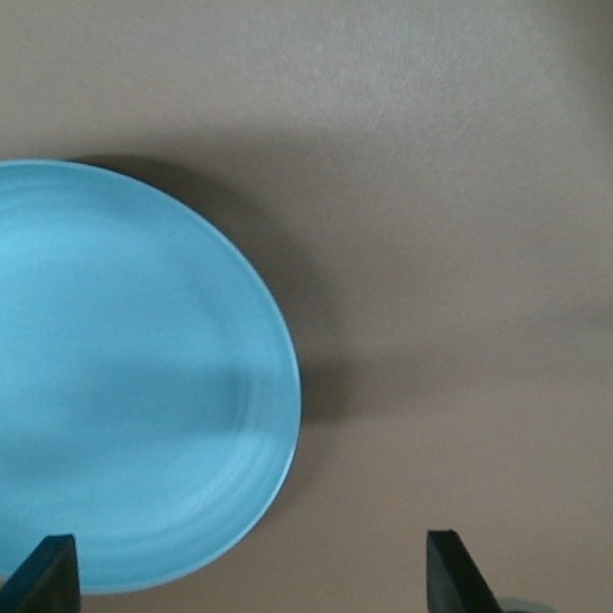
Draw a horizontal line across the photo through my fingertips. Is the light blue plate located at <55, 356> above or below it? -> above
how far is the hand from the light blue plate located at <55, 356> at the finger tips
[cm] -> roughly 15.0cm
